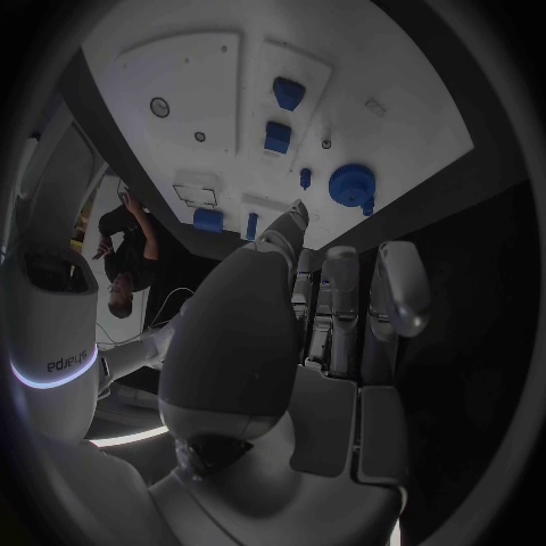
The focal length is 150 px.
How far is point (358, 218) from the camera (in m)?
0.250
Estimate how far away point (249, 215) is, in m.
0.265
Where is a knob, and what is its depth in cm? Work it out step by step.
Position in the image: (353, 181)
Edges: (352, 164), (352, 207)
Apparent span = 207 - 164 = 43 px
Real span ≈ 4.9 cm
Distance = focal length × real span / apparent span = 150 × 4.9 / 43 = 17.1 cm
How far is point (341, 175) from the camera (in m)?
0.159
